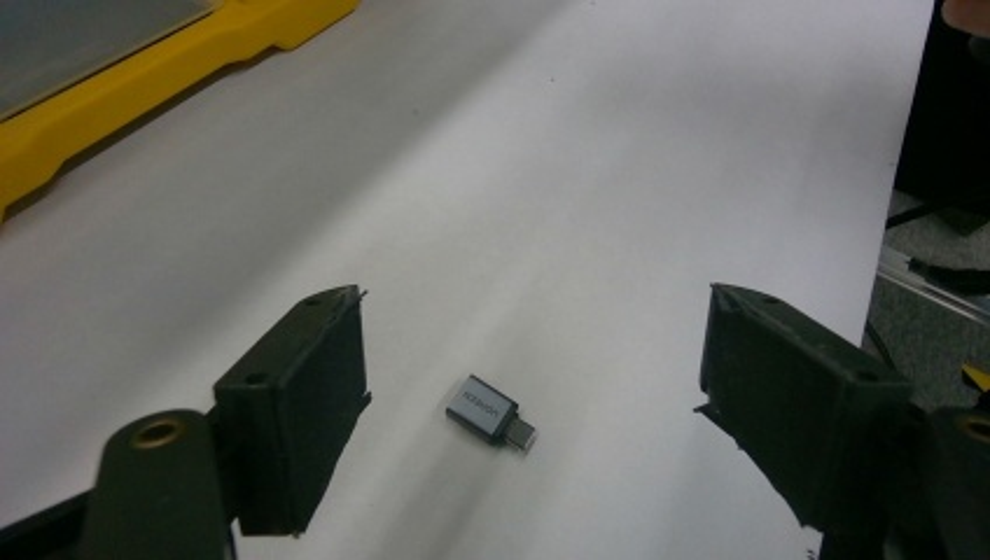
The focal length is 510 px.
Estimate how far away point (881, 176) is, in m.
0.25
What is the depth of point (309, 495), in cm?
7.3
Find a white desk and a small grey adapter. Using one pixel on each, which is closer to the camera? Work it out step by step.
White desk: pixel (608, 176), depth ≈ 22.3 cm
Small grey adapter: pixel (491, 411), depth ≈ 15.1 cm
Compare the depths: 15.1 < 22.3
Closer to the camera: small grey adapter
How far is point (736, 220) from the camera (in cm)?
21.7
